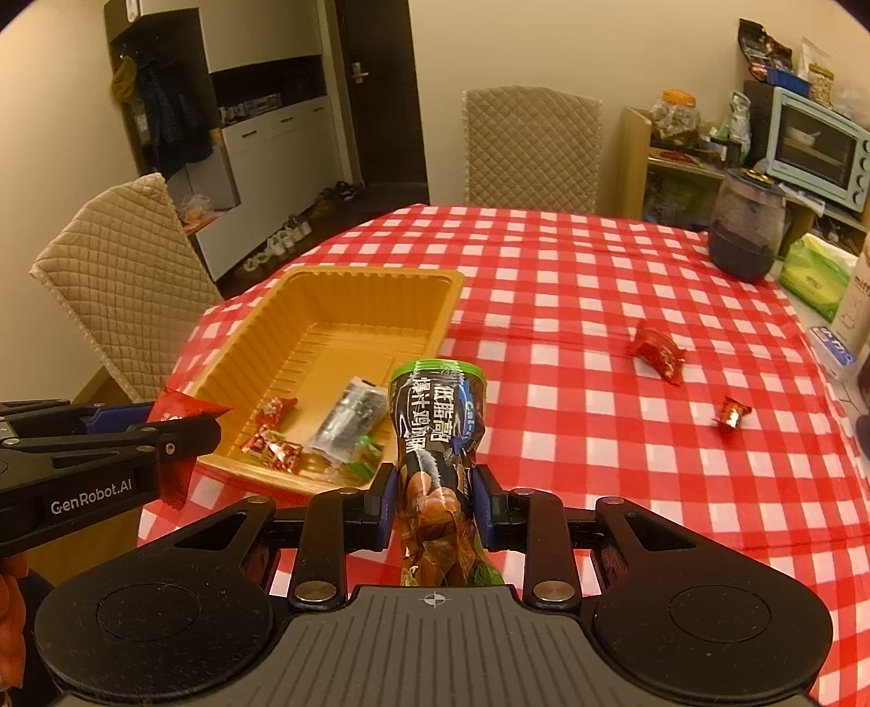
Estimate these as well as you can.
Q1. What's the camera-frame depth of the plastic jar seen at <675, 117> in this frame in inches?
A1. 34.5

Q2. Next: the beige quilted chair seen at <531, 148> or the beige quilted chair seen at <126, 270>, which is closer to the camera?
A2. beige quilted chair seen at <126, 270>

